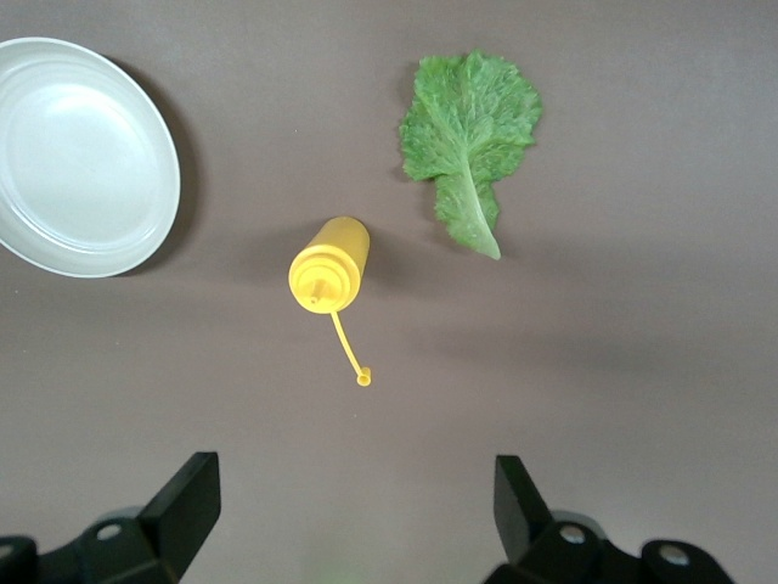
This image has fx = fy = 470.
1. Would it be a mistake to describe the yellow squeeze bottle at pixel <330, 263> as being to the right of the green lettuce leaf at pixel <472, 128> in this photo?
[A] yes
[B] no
A
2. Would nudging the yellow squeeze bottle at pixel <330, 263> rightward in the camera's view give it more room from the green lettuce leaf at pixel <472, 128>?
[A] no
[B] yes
A
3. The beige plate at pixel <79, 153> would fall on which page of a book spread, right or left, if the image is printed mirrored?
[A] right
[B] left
A
